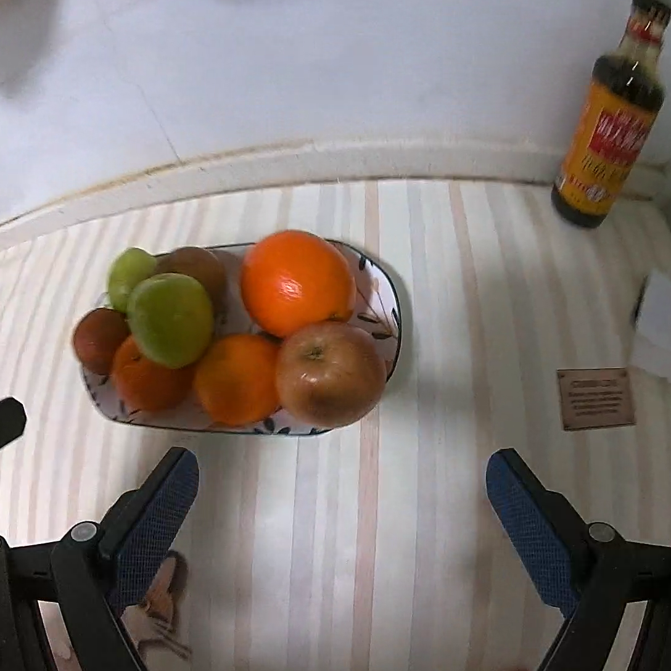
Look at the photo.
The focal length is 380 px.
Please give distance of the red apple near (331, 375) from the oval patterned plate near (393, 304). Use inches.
3.7 in.
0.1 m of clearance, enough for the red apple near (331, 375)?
Yes.
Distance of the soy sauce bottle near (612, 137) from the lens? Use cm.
20.9 cm.
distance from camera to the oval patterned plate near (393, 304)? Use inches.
10.4 in.
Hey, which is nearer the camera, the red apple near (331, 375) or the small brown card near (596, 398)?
The red apple.
